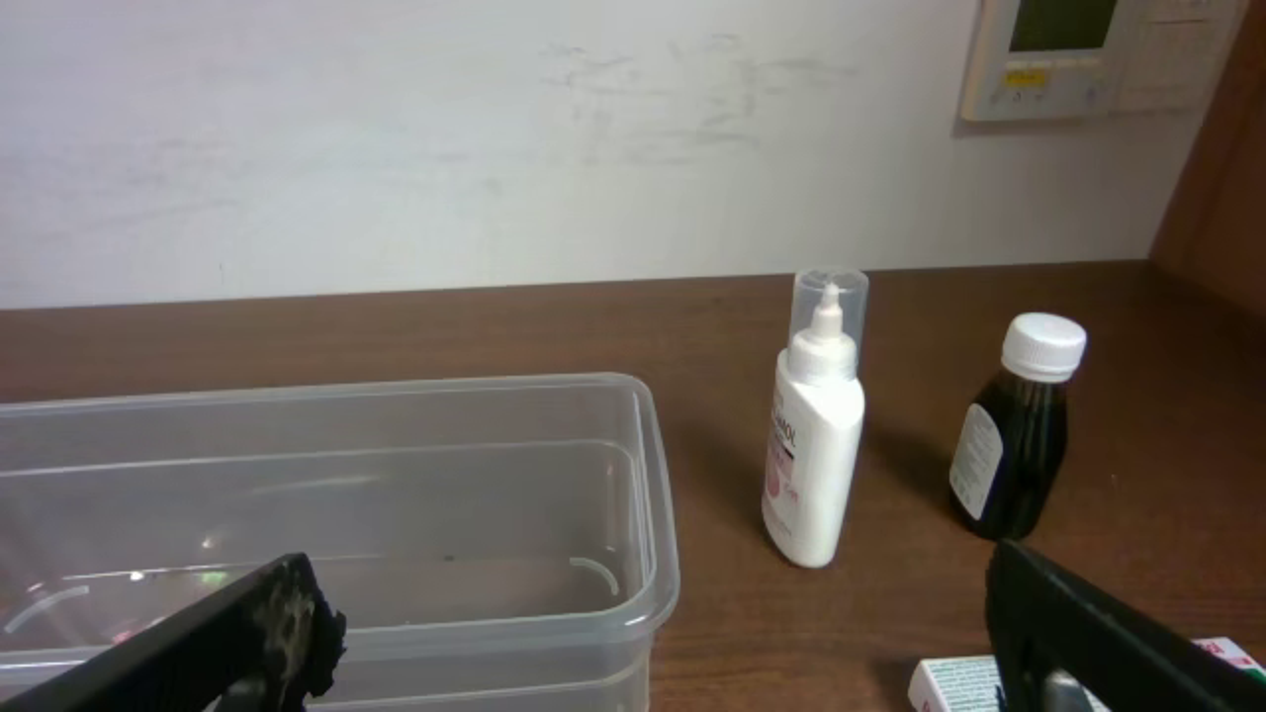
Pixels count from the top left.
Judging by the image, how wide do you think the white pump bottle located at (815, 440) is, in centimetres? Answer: 4.0 cm
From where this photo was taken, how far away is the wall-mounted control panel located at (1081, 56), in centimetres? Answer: 53.6 cm
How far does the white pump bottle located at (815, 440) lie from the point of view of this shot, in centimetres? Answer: 27.4 cm
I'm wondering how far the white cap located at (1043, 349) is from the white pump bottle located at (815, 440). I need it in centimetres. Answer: 10.9 cm
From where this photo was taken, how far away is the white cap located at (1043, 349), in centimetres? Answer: 27.9 cm
